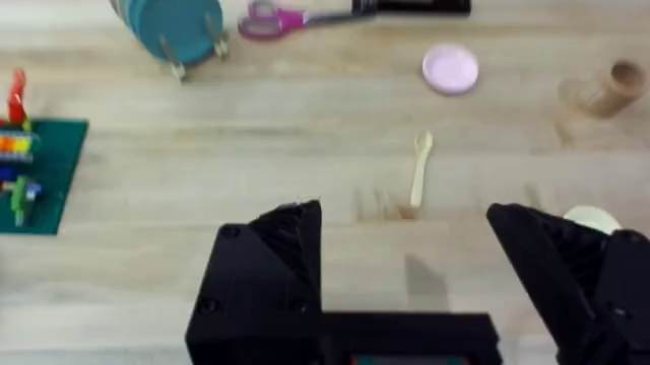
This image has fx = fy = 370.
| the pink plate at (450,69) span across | 8.2 cm |
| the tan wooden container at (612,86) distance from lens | 46.6 cm |
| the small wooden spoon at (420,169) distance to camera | 48.0 cm |
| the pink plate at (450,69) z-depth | 53.2 cm |
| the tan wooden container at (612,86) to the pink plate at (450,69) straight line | 19.8 cm |
